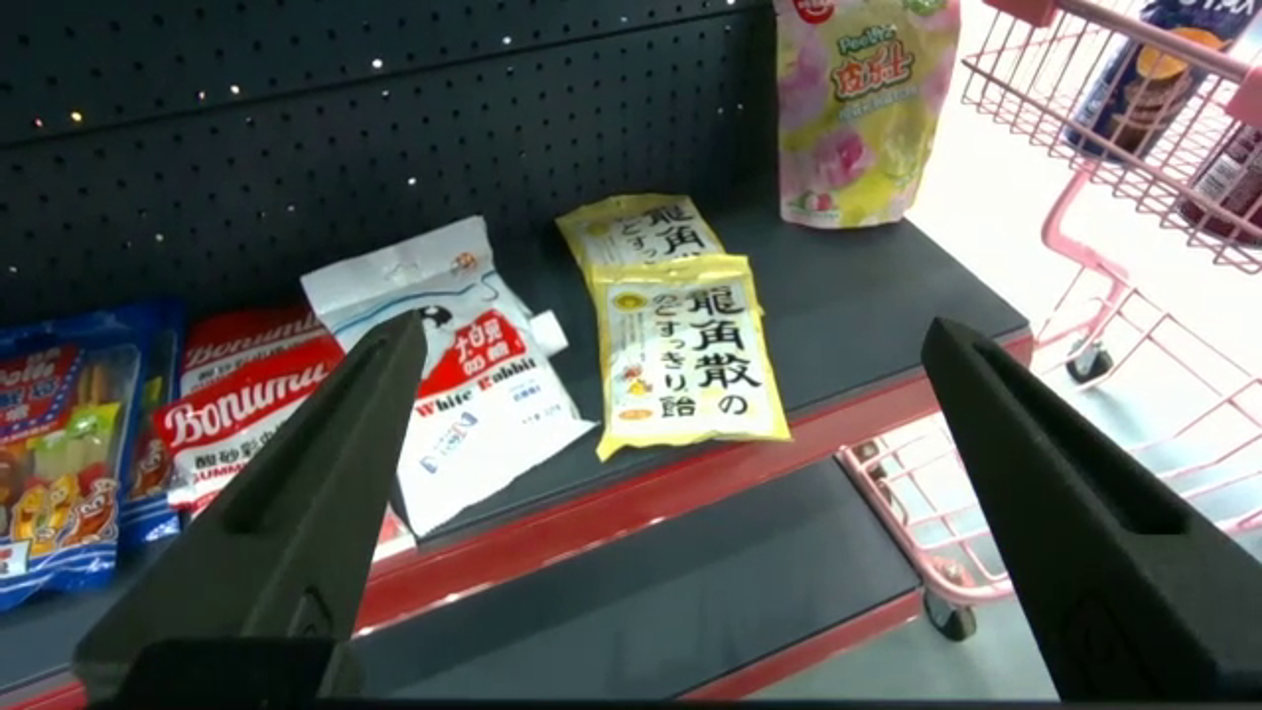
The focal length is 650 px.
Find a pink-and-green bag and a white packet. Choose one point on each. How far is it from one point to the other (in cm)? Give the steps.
Pink-and-green bag: at (858, 99), depth ≈ 55.6 cm
White packet: at (464, 375), depth ≈ 44.6 cm
Offset across the image ≈ 39.2 cm
Depth offset = 55.6 - 44.6 = 11.0 cm
Total distance = sqrt(offset across the image^2 + depth offset^2) = sqrt(39.2^2 + 11.0^2) = 40.7 cm
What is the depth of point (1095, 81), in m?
0.501
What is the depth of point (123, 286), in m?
0.503
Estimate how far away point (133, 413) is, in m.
0.443
